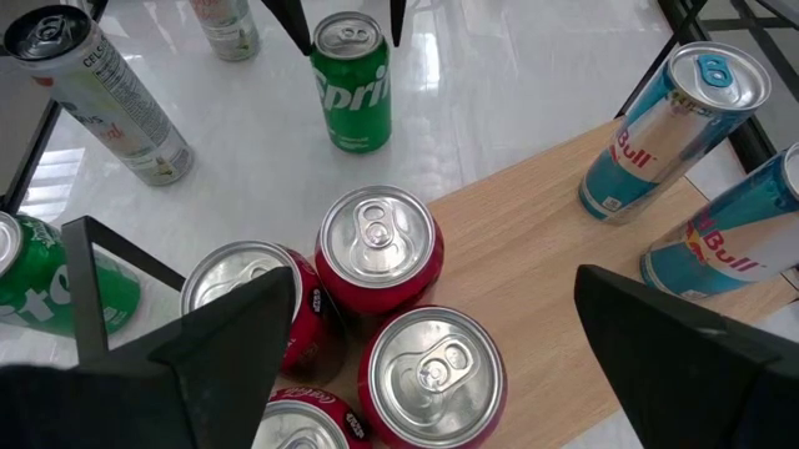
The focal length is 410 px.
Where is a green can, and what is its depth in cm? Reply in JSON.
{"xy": [351, 48], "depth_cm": 30.8}
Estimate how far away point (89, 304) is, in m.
0.17
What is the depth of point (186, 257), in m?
0.36
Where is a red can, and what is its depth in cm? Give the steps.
Pixel: (431, 374)
Edge pixels: (358, 376), (506, 376)
Apparent size = 506 - 358 = 148 px
Actual size ≈ 6.2 cm
Distance = focal length · actual size / apparent size = 410 · 6.2 / 148 = 17.2 cm
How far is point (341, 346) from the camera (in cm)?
24.6
